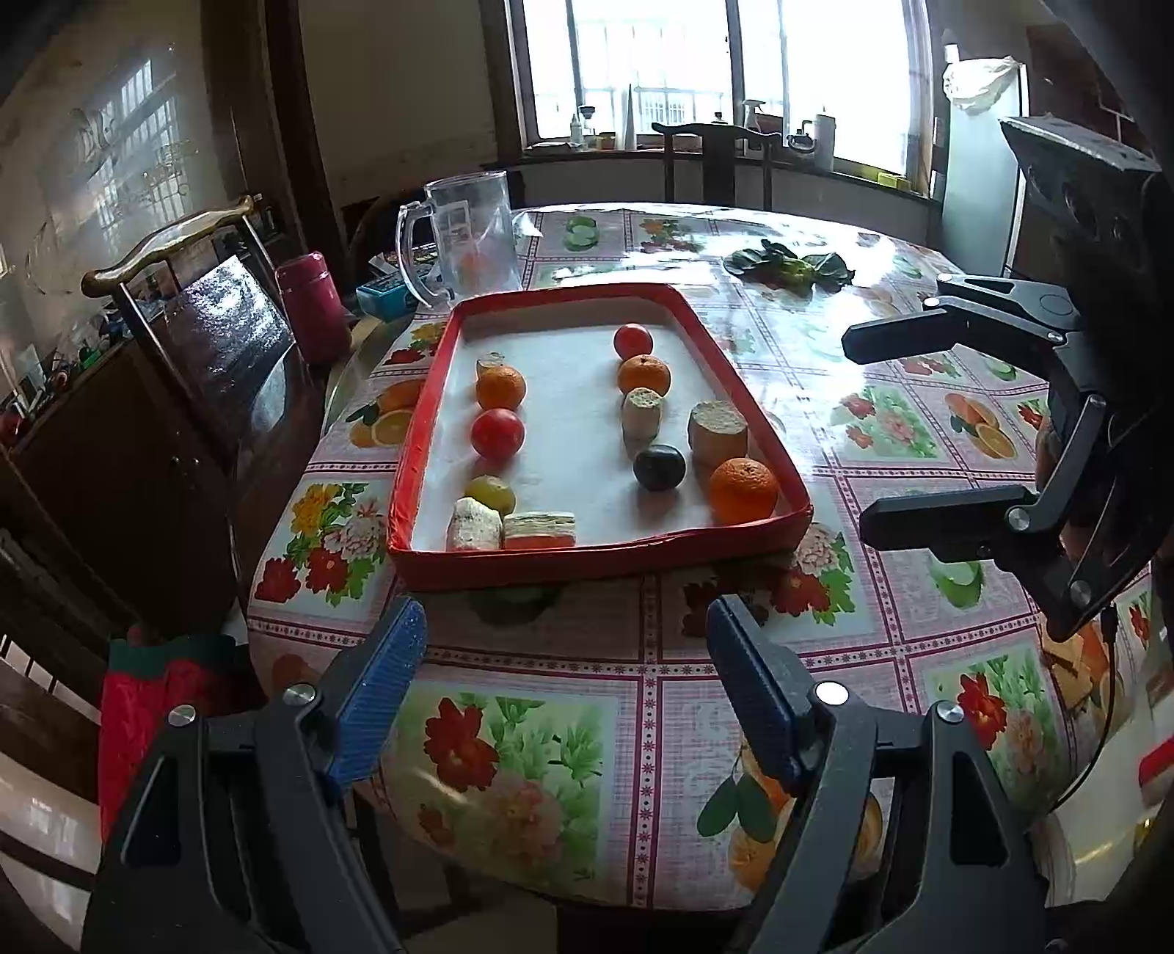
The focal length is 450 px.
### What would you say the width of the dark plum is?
Around 28 millimetres, I'd say.

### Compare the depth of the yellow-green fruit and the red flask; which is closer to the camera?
The yellow-green fruit is closer.

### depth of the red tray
The depth is 242 millimetres.

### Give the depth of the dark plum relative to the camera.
Maybe 231 millimetres.

